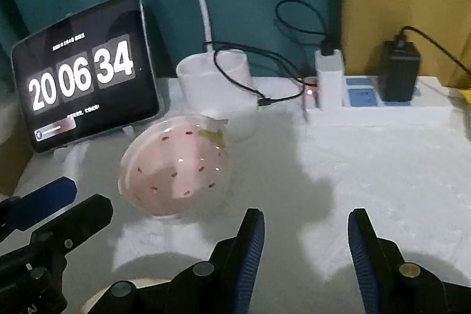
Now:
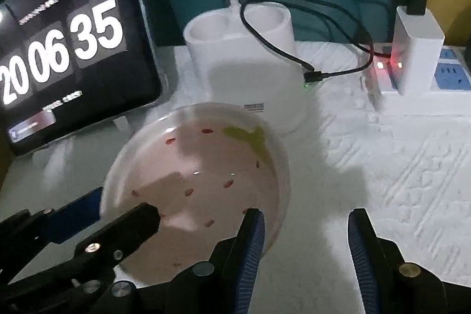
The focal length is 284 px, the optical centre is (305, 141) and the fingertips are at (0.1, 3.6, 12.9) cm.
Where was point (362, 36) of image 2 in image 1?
[306, 71]
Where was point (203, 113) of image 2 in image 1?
[186, 120]
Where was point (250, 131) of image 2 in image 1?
[215, 131]
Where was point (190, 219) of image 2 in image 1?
[174, 191]
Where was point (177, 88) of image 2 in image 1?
[169, 109]
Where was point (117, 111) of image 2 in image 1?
[125, 122]
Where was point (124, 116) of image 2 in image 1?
[130, 126]
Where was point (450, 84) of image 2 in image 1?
[361, 103]
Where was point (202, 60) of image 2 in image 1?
[188, 88]
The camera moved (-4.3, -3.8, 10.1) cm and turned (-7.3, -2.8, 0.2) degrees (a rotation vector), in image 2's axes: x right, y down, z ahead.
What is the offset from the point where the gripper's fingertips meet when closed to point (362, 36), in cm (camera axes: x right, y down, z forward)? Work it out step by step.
Same point in image 1: (306, 71)
Lens distortion: too large to triangulate
Estimated depth ≈ 27.5 cm
Right of the camera ≈ 5.8 cm
Down from the camera ≈ -10.9 cm
Offset = (right, down, depth) - fingertips = (5.8, -10.9, 27.5) - (0.1, 3.6, 12.9) = (5.7, -14.5, 14.6) cm
Would the fingertips close on that exact spot? no
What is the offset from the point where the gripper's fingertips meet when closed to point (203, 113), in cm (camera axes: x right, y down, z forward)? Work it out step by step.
Same point in image 1: (186, 120)
Lens distortion: small
Without the rotation = (186, 120) rotated by (7.3, 2.8, -0.2) degrees = (200, 84)
Shift in y = 84 - 113 = -29 px
Pixels from centre = 84 - 141 = -57 px
Depth = (focal length * move down - pixels from centre * move ahead) / shift = (284 * (-3.8) - (-57) * 10.1) / (-29) = (-1079.2 - (-575.7)) / (-29) = -503.5 / (-29) = 17.4 cm
Right of the camera ≈ -6.6 cm
Down from the camera ≈ -1.8 cm
Offset = (right, down, depth) - fingertips = (-6.6, -1.8, 17.4) - (0.1, 3.6, 12.9) = (-6.7, -5.4, 4.5) cm
Would the fingertips close on that exact spot? no
